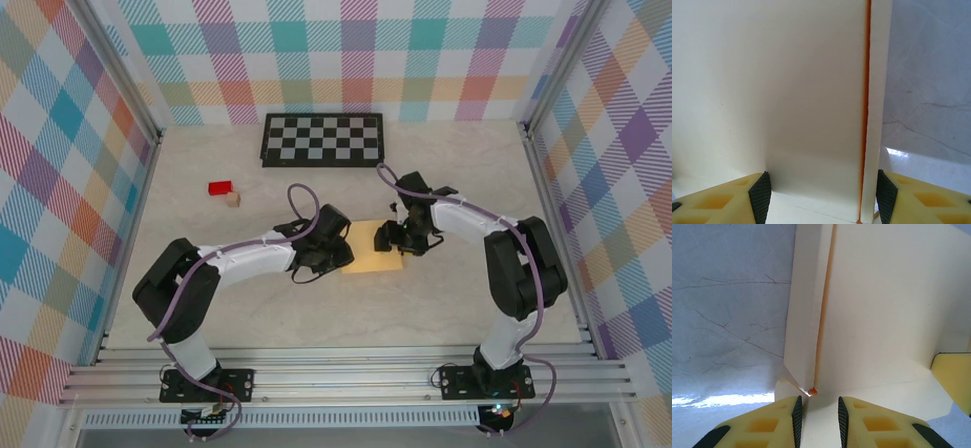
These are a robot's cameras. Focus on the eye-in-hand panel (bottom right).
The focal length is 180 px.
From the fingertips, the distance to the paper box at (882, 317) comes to 5.9 cm.
